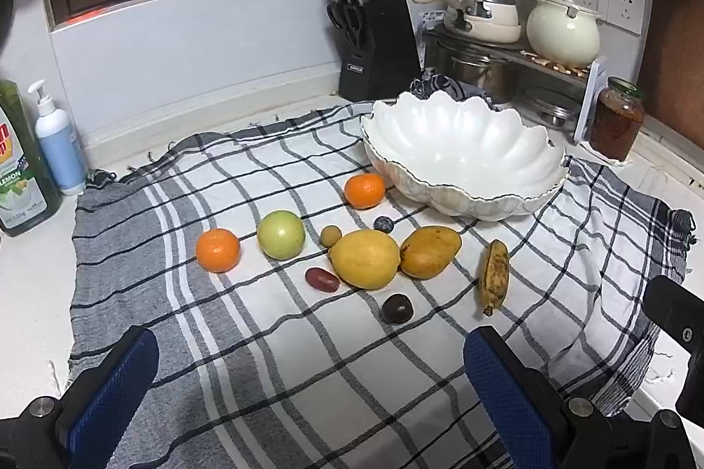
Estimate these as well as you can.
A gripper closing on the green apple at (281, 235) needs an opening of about 1.9 inches.
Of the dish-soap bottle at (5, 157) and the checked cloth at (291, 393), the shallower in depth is the checked cloth.
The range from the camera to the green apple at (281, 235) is 14.1 inches.
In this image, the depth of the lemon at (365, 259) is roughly 12.6 inches.
